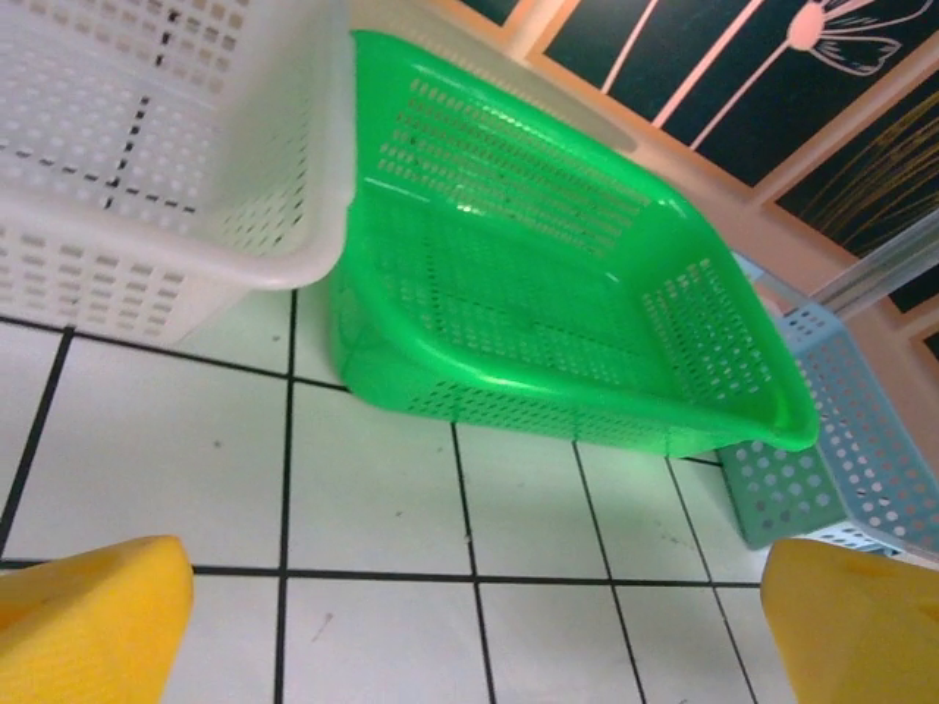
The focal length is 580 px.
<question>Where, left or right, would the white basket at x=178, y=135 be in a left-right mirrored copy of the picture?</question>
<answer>right</answer>
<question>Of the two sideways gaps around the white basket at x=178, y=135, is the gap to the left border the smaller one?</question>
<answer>yes</answer>
